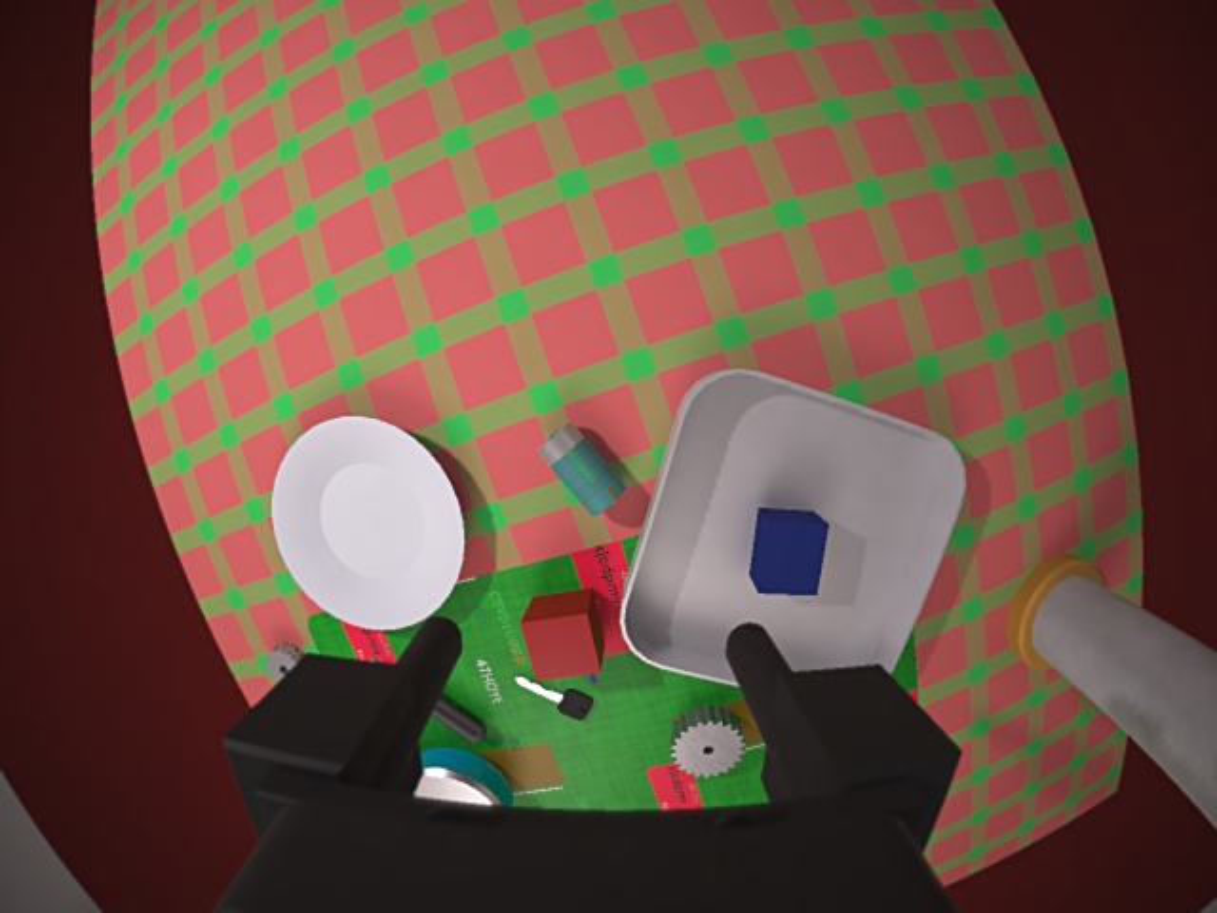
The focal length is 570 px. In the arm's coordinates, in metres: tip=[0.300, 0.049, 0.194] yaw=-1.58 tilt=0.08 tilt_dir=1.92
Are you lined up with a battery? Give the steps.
Battery: pixel (582, 468)
Spot straight below the gripper: (624, 476)
Error right in the picture: about -0.022 m
Error up in the picture: about 0.008 m
Picture right, in the arm's axes = (cos(yaw), sin(yaw)) = (cos(-1.58), sin(-1.58)) = (-0.009, -1.000)
Picture up, in the arm's axes = (-sin(yaw), cos(yaw)) = (1.000, -0.009)
Move = error right * picture right + error up * picture up = -0.022 * (-0.009, -1.000) + 0.008 * (1.000, -0.009) = (0.008, 0.022) m
New position = tip + move = (0.300, 0.049) + (0.008, 0.022) = (0.308, 0.071) m
Length of the move = sqrt(0.008^2 + 0.022^2) = 0.023 m
Lined up (within 0.02 m)? 0.023 >= 0.02, so no
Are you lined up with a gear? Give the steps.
Gear: pixel (706, 740)
Spot straight below the gripper: (624, 476)
Error right in the picture: about 0.061 m
Error up in the picture: about -0.173 m
Picture right, in the arm's axes = (cos(yaw), sin(yaw)) = (cos(-1.58), sin(-1.58)) = (-0.009, -1.000)
Picture up, in the arm's axes = (-sin(yaw), cos(yaw)) = (1.000, -0.009)
Move = error right * picture right + error up * picture up = 0.061 * (-0.009, -1.000) + (-0.173) * (1.000, -0.009) = (-0.174, -0.059) m
New position = tip + move = (0.300, 0.049) + (-0.174, -0.059) = (0.126, -0.010) m
Length of the move = sqrt((-0.174)^2 + (-0.059)^2) = 0.184 m
Lined up (within 0.02 m)? 0.184 >= 0.02, so no
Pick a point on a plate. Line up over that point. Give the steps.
Plate: pixel (367, 524)
Spot straight below the gripper: (624, 476)
Error right in the picture: about -0.167 m
Error up in the picture: about -0.039 m
Picture right, in the arm's axes = (cos(yaw), sin(yaw)) = (cos(-1.58), sin(-1.58)) = (-0.009, -1.000)
Picture up, in the arm's axes = (-sin(yaw), cos(yaw)) = (1.000, -0.009)
Move = error right * picture right + error up * picture up = -0.167 * (-0.009, -1.000) + (-0.039) * (1.000, -0.009) = (-0.037, 0.167) m
New position = tip + move = (0.300, 0.049) + (-0.037, 0.167) = (0.263, 0.216) m
Length of the move = sqrt((-0.037)^2 + 0.167^2) = 0.171 m
Lined up before moving (within 0.02 m)? 0.171 >= 0.02, so no
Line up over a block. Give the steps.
Block: pixel (563, 634)
Spot straight below the gripper: (624, 476)
Error right in the picture: about -0.031 m
Error up in the picture: about -0.086 m
Picture right, in the arm's axes = (cos(yaw), sin(yaw)) = (cos(-1.58), sin(-1.58)) = (-0.009, -1.000)
Picture up, in the arm's axes = (-sin(yaw), cos(yaw)) = (1.000, -0.009)
Move = error right * picture right + error up * picture up = -0.031 * (-0.009, -1.000) + (-0.086) * (1.000, -0.009) = (-0.086, 0.032) m
New position = tip + move = (0.300, 0.049) + (-0.086, 0.032) = (0.214, 0.081) m
Length of the move = sqrt((-0.086)^2 + 0.032^2) = 0.092 m
Lined up before moving (within 0.02 m)? 0.092 >= 0.02, so no
